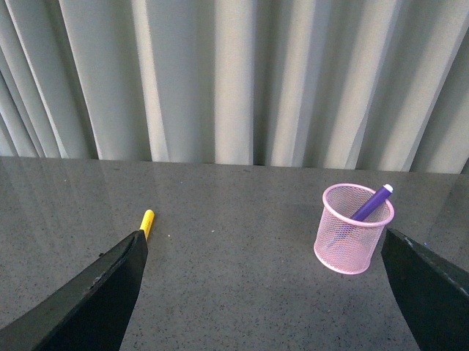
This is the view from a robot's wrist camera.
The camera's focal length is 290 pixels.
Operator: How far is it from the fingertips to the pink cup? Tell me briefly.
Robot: Around 12.4 inches to the pink cup.
